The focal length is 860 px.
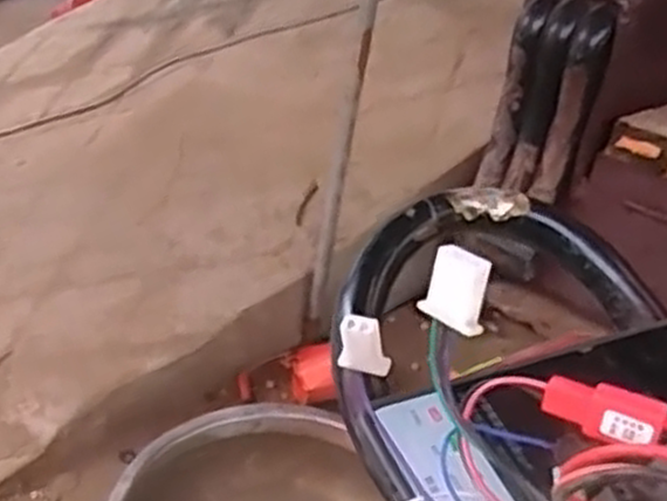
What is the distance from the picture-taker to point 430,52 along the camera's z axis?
1683 mm

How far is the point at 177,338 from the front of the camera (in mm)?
1216

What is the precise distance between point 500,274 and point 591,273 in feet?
0.132

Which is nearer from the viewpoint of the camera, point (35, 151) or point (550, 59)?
point (550, 59)

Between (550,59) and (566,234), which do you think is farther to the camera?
(550,59)

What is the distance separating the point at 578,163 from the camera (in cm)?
120.9

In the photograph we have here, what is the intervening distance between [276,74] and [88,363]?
862mm

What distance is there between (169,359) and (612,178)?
641mm

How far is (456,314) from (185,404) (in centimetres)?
102.9

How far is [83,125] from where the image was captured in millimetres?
1735

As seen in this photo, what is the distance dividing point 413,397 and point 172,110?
1.521 meters

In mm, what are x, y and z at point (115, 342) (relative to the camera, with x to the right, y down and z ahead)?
(-325, 136, 1243)

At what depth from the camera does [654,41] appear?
1.234 meters

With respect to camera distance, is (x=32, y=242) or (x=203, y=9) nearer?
(x=32, y=242)

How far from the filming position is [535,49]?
1190 mm

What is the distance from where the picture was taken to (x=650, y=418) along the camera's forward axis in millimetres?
228

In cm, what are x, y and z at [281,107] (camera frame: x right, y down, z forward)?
(-10.9, -28.9, 175.1)

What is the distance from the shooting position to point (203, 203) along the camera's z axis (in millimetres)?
1384

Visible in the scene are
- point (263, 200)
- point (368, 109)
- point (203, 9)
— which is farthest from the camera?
point (203, 9)

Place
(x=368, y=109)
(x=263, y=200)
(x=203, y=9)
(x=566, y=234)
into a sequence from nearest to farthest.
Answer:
(x=566, y=234)
(x=263, y=200)
(x=368, y=109)
(x=203, y=9)

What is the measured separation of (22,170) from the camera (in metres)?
1.633

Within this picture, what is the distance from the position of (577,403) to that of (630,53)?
1.039 meters

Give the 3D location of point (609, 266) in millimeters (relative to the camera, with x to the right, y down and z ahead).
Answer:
(122, 8, 406)
